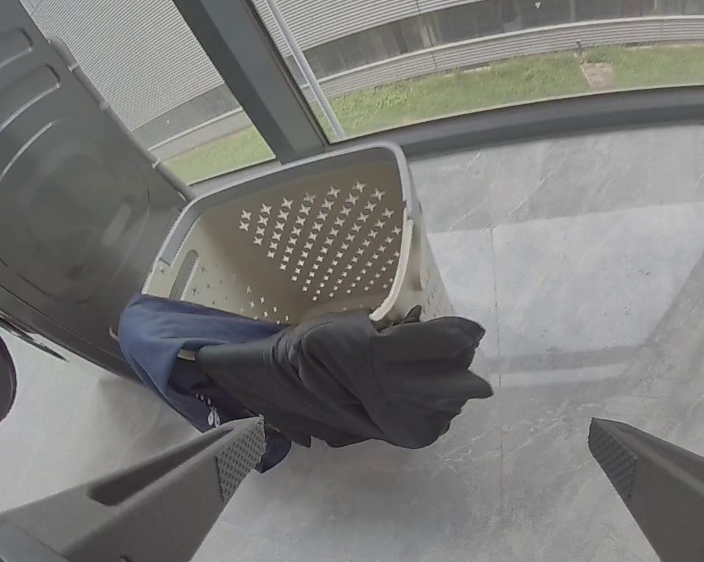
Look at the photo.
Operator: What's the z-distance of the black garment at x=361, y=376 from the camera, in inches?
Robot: 11.5 inches
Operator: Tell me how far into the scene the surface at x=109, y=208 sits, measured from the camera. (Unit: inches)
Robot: 22.8 inches
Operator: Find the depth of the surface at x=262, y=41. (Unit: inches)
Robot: 29.5 inches
